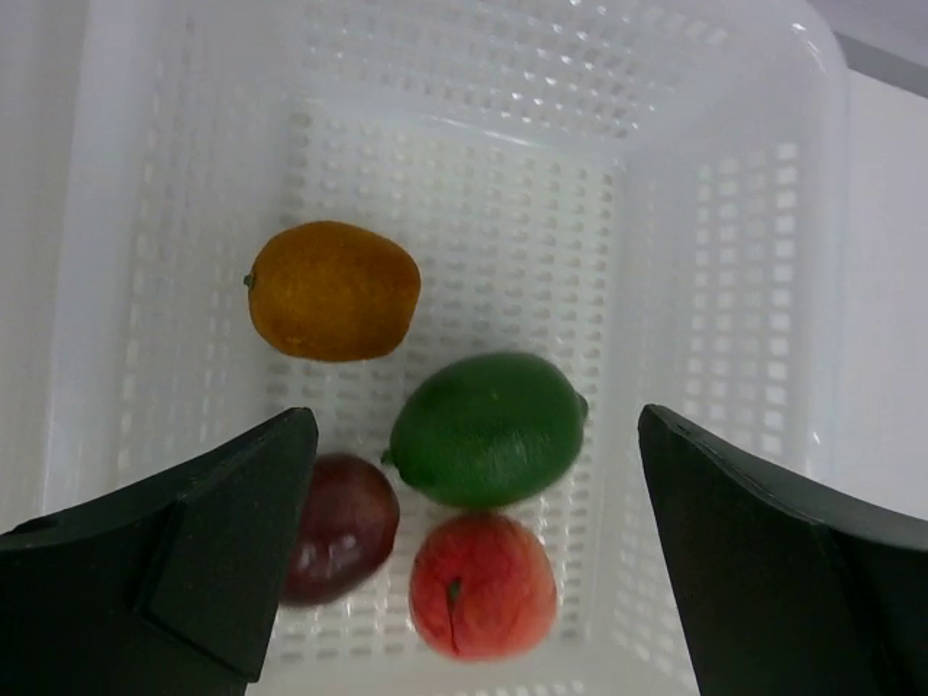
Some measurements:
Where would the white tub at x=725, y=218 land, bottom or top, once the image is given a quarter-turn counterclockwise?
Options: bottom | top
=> top
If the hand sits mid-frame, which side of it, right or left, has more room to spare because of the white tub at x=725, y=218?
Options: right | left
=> left
